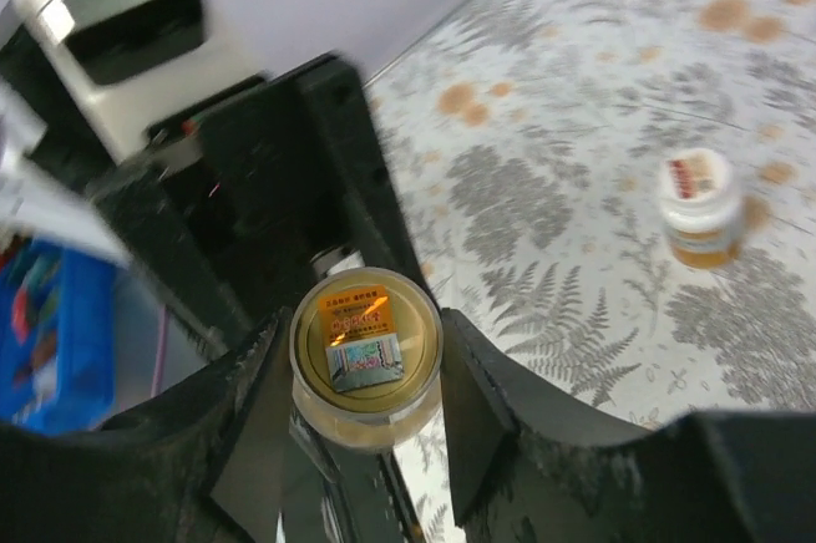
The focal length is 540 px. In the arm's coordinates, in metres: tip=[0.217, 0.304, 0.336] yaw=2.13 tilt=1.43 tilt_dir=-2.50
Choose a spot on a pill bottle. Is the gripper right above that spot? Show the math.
Pill bottle: at (700, 188)
Spot straight below the gripper: (367, 316)
Offset right in the picture ~ 0.107 m
Offset up in the picture ~ 0.139 m
Picture right, in the arm's axes = (cos(yaw), sin(yaw)) = (cos(2.13), sin(2.13)) = (-0.531, 0.848)
Picture up, in the arm's axes = (-sin(yaw), cos(yaw)) = (-0.848, -0.531)
Move = offset right * picture right + offset up * picture up = 0.107 * (-0.531, 0.848) + 0.139 * (-0.848, -0.531) = (-0.175, 0.017) m
Target = tip + move = (0.217, 0.304) + (-0.175, 0.017) = (0.042, 0.321) m
Length of the move = sqrt((-0.175)**2 + 0.017**2) = 0.176 m
Lined up (within 0.02 m)? 0.176 >= 0.02, so no
